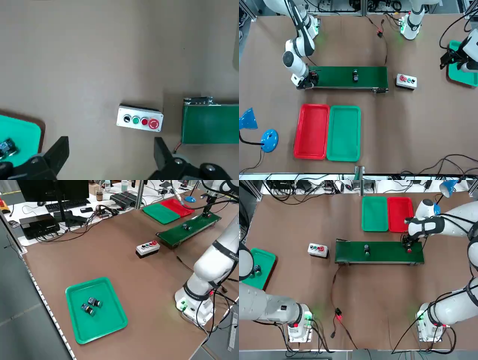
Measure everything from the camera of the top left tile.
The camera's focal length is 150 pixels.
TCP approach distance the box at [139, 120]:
37.4 cm
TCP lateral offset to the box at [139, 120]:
right by 7.4 cm
